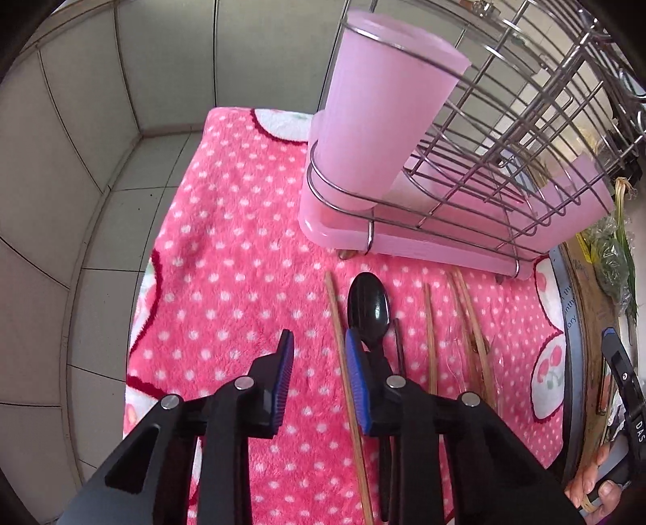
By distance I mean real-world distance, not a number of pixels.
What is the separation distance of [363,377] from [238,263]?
134 millimetres

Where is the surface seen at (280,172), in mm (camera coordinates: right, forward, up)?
(-39, 219, 95)

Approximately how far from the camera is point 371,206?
6.71 inches

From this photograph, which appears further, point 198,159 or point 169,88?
point 169,88

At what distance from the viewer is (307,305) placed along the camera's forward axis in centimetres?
18.2

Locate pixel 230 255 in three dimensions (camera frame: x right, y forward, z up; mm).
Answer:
(-70, 183, 14)

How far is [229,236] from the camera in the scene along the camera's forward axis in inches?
7.42

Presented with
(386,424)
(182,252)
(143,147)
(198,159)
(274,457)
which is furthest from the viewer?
(143,147)

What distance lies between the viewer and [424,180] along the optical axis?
0.688 ft

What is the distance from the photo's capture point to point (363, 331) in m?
0.172

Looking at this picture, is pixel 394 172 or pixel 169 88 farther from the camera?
pixel 169 88

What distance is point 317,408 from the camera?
155 mm

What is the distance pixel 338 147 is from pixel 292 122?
0.159 meters

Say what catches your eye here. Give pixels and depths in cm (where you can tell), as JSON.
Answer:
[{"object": "wire utensil rack", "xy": [525, 121]}, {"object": "pink dotted cloth", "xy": [242, 226], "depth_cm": 19.3}, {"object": "black spoon", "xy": [368, 307], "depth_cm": 17.8}, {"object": "tiled floor", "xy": [101, 242]}]

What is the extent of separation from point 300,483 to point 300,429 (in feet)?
0.145

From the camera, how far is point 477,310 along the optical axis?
0.212 meters

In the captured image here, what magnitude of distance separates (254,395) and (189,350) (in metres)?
0.102

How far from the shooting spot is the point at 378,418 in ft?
0.209
